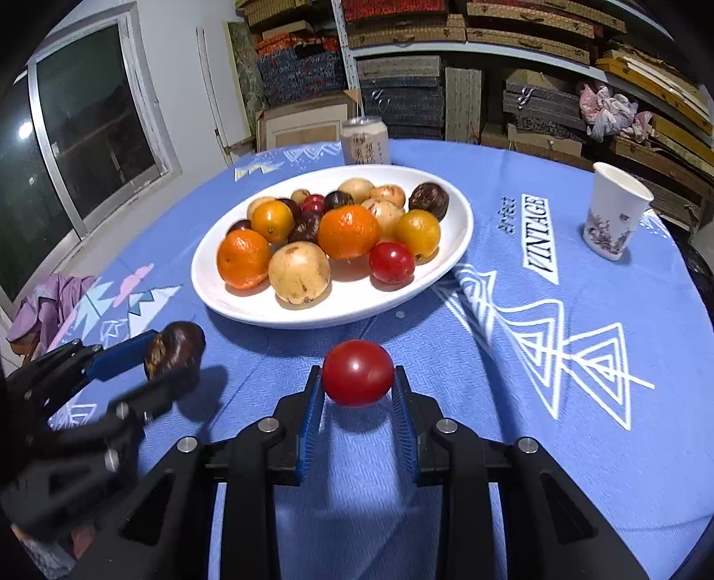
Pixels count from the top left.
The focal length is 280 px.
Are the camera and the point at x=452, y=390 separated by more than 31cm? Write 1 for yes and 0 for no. 0
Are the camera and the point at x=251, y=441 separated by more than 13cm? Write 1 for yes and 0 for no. 0
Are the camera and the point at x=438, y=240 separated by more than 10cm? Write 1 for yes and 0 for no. 1
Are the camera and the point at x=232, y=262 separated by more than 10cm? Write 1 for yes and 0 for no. 1
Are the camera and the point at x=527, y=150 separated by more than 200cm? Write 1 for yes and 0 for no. 0
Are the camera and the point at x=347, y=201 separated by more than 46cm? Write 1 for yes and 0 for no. 0
